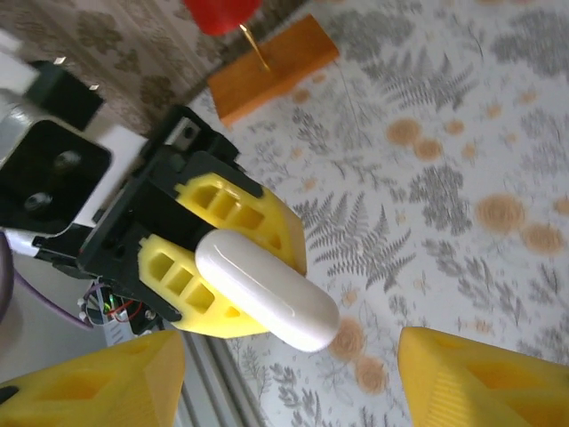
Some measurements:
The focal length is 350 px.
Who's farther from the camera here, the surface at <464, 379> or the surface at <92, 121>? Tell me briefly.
My answer is the surface at <92, 121>.
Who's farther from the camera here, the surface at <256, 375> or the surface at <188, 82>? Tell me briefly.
My answer is the surface at <188, 82>.
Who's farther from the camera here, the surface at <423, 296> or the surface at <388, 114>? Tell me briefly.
My answer is the surface at <388, 114>.
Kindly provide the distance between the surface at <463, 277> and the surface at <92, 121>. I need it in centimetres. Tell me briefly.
Close to 32.2 cm.
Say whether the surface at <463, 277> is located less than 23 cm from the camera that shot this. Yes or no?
No
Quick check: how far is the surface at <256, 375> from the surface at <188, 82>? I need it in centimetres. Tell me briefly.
57.6 cm or so.
